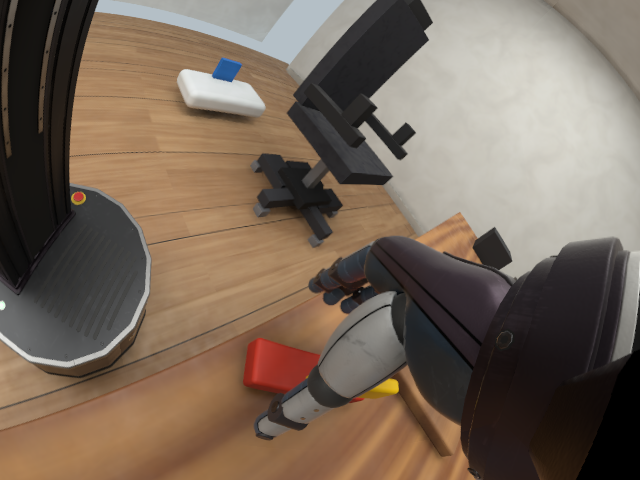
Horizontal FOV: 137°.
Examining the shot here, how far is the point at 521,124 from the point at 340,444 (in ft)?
9.307

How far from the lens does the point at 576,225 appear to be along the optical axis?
1.689 meters

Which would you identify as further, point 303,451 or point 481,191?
point 481,191

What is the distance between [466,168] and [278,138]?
70.88 inches

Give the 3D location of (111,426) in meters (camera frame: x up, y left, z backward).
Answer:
(-0.097, 0.109, -0.084)

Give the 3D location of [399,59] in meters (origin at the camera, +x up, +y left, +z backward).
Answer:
(0.984, -0.433, -1.183)

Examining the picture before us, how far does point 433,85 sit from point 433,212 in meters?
1.362

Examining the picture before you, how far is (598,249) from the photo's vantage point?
0.029m

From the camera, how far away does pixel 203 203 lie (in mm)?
1155

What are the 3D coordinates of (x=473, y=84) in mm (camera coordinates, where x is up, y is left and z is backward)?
(1554, -1534, -2049)

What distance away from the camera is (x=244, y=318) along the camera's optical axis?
97.7cm

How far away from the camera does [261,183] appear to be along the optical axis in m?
1.516

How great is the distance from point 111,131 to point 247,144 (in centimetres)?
88.6

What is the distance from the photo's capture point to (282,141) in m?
1.977

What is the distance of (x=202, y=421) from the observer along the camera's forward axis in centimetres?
12.0

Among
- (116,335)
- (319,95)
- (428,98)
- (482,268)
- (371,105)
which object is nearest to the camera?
(482,268)

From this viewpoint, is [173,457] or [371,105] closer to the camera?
[173,457]

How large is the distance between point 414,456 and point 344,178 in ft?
3.344

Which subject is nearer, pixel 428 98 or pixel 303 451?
pixel 303 451

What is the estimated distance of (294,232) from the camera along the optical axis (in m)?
1.460

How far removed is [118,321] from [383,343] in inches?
25.64

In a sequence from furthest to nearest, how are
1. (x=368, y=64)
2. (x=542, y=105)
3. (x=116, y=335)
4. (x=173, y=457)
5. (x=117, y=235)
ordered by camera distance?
(x=542, y=105) → (x=368, y=64) → (x=117, y=235) → (x=116, y=335) → (x=173, y=457)

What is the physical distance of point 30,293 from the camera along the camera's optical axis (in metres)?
0.338
